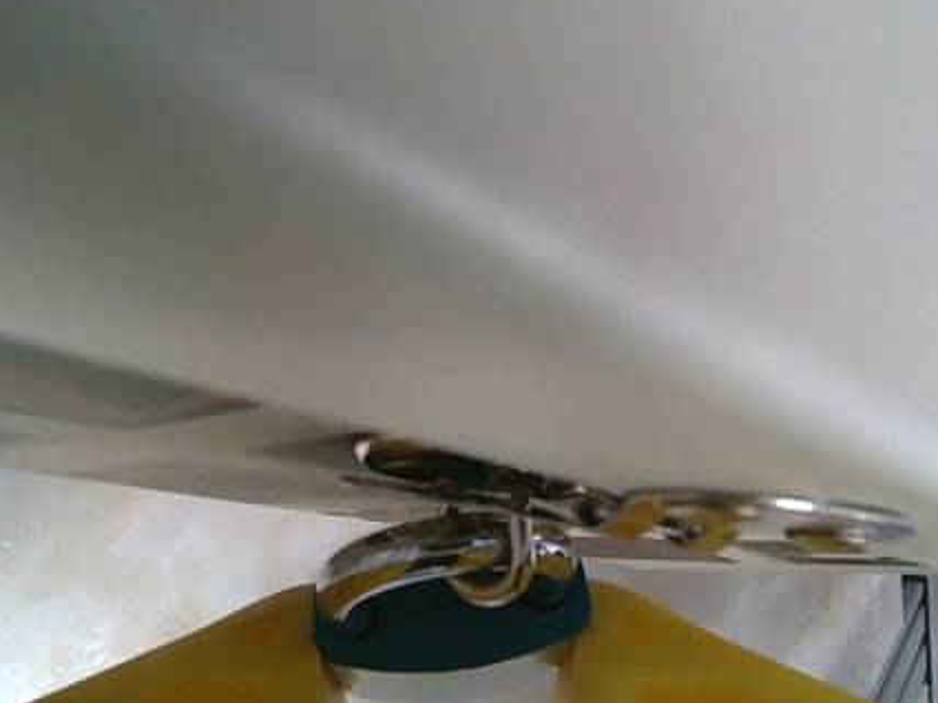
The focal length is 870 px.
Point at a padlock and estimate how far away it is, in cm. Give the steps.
Position in the image: (454, 617)
Endpoints: (314, 631), (587, 583)
Size in the image = √((587 − 314)² + (631 − 583)²) = 277 px
True size ≈ 2.6 cm
Depth = focal length × true size / size in the image = 870 × 2.6 / 277 = 8.2 cm
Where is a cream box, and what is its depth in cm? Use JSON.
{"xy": [412, 109], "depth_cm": 4.0}
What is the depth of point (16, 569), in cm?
12.0
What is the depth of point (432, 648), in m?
0.076
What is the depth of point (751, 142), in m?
0.054
